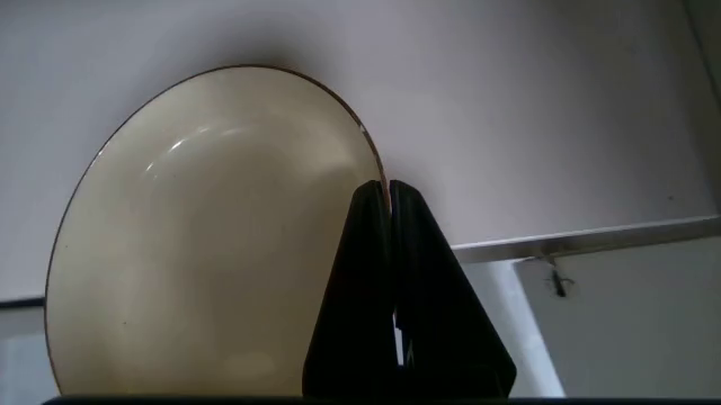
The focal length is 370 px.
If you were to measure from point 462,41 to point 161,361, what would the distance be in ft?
0.72

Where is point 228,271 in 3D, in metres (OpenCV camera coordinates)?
(-0.064, 0.035, 0.182)

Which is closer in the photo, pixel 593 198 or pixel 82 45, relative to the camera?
pixel 593 198

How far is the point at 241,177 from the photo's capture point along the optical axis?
0.609ft

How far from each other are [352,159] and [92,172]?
0.412ft

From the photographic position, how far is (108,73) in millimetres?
225

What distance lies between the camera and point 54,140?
21.8cm

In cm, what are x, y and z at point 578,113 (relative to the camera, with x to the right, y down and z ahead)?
(10.7, -4.2, 17.8)

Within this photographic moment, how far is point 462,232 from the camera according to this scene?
0.18m

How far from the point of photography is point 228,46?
22.1cm

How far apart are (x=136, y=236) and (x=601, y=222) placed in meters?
0.22

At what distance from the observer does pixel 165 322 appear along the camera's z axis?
0.18 metres

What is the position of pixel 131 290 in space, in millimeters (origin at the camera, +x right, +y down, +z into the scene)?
(-110, 44, 178)

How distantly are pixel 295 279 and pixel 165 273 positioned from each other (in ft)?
0.22

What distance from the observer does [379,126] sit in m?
0.20

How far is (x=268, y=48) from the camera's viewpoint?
0.22 meters

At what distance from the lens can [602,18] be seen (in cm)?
18.4

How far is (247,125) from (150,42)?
10.3 centimetres

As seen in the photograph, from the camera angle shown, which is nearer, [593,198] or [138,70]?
[593,198]

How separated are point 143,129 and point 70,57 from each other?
0.10 meters
